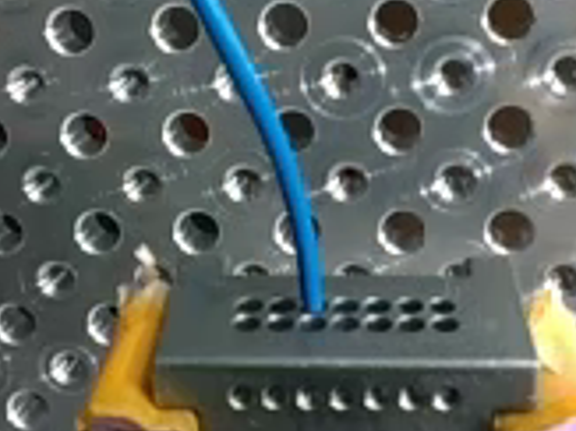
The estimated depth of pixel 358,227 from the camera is 0.202 m.
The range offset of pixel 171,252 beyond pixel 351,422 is 0.085 m.
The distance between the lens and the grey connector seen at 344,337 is 0.126 m.
